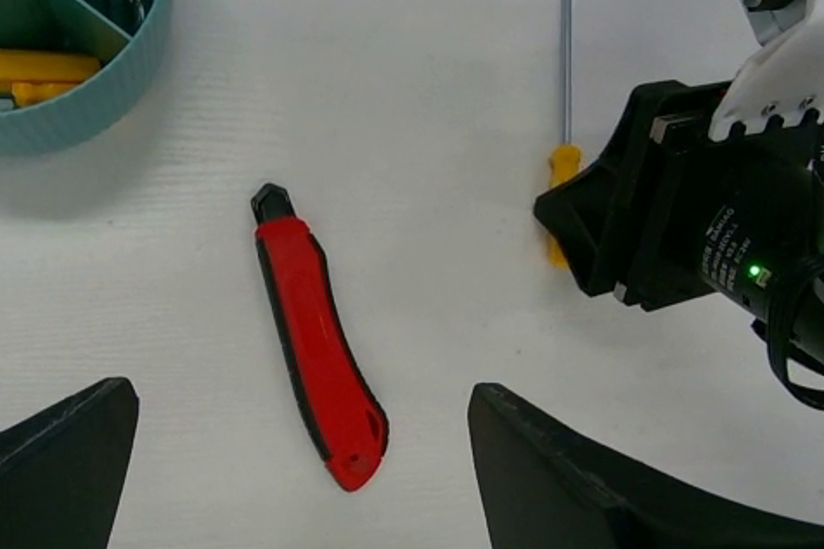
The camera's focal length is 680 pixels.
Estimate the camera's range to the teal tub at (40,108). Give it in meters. 0.240 meters
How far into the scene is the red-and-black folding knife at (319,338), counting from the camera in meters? 0.337 meters
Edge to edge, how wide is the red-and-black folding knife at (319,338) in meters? 0.031 meters
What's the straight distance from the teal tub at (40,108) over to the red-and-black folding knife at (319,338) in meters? 0.162 meters
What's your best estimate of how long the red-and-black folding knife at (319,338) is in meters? 0.157 meters
